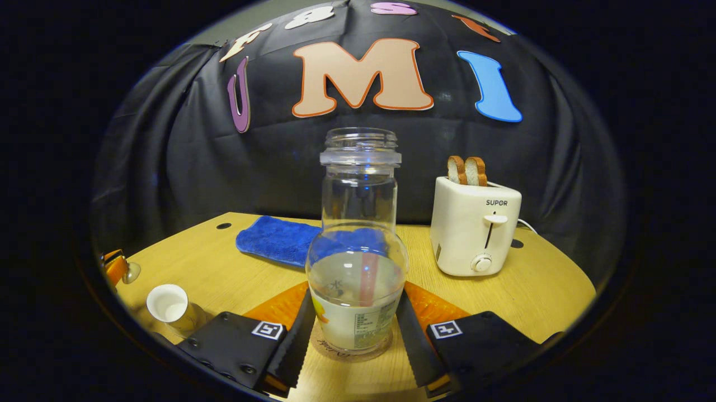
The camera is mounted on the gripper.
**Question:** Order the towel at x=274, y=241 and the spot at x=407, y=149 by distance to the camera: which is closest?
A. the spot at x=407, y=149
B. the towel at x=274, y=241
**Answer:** B.

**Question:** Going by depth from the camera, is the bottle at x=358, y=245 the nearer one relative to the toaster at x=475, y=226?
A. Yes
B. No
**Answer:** A.

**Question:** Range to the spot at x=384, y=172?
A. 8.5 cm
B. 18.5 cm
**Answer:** A.

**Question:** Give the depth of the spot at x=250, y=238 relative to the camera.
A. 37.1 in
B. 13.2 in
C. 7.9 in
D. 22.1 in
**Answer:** B.

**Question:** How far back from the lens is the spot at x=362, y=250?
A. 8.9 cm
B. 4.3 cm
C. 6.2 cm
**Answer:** A.

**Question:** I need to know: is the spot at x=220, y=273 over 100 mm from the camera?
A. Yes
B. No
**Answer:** A.

